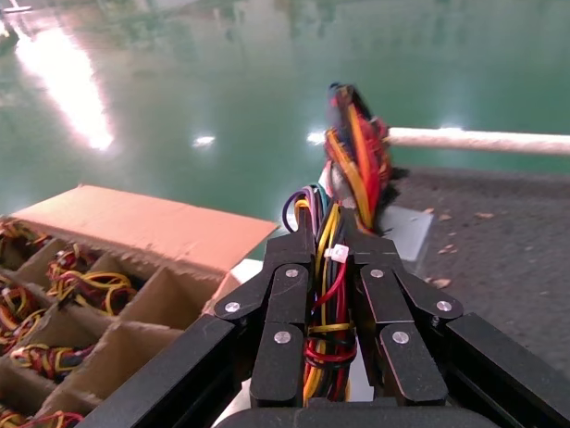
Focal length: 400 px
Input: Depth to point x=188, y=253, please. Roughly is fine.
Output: 0.48 m
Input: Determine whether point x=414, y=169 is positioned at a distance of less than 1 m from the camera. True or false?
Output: True
